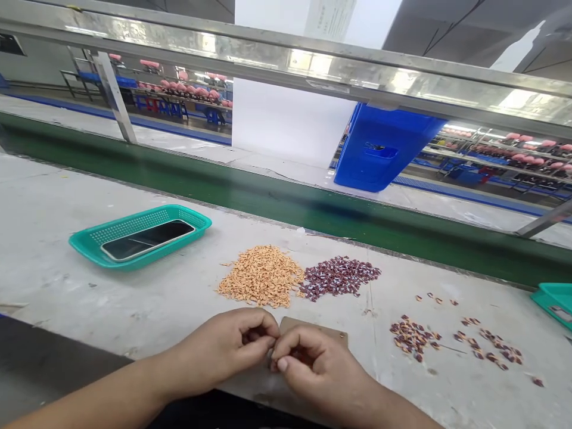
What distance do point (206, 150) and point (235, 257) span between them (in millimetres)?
985

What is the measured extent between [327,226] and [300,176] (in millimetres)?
500

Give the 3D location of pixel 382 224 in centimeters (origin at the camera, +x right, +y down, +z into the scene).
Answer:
(36.0, 5.1, 68.7)

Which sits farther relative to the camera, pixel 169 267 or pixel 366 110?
pixel 366 110

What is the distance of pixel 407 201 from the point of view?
3.120 feet

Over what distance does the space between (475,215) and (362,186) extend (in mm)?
642

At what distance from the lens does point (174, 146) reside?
1066 mm

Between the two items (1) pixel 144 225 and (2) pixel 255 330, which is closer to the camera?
(2) pixel 255 330

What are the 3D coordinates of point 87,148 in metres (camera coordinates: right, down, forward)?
(-0.794, -0.349, 0.789)

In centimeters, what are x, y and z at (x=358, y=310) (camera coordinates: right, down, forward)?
(14.3, 25.1, 36.8)

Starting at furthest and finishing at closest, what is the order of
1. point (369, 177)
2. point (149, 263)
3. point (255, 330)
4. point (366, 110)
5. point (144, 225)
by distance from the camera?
point (369, 177) > point (366, 110) > point (144, 225) > point (149, 263) > point (255, 330)

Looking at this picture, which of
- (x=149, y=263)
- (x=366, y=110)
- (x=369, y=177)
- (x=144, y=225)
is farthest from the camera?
(x=369, y=177)

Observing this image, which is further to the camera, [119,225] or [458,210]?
[458,210]

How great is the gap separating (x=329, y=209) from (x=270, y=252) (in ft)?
1.230

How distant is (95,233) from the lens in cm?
39.5

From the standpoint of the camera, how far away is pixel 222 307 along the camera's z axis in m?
0.333

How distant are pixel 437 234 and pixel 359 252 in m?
0.419

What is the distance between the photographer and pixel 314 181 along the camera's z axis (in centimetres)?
94.7

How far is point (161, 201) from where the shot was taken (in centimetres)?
57.6

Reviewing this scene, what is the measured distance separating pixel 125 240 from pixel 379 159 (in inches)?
52.59

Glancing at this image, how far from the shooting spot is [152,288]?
0.350 meters

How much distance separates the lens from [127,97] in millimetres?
4433

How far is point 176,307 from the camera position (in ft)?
1.060
